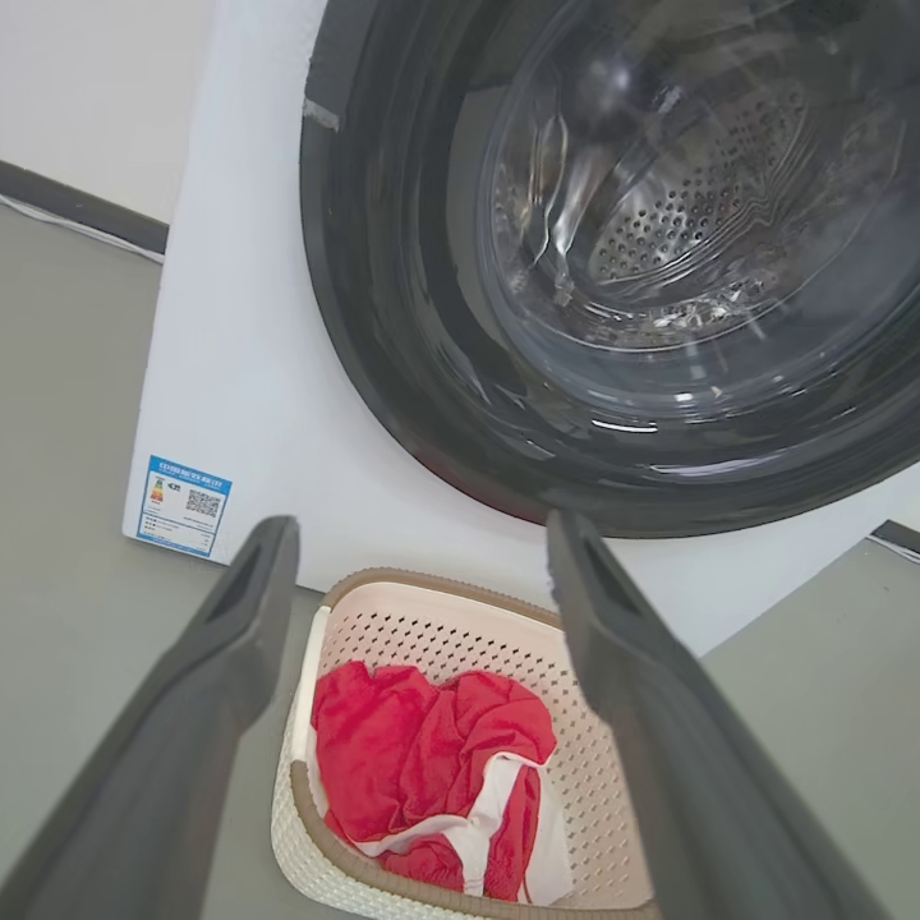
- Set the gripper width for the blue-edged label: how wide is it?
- around 7.1 cm
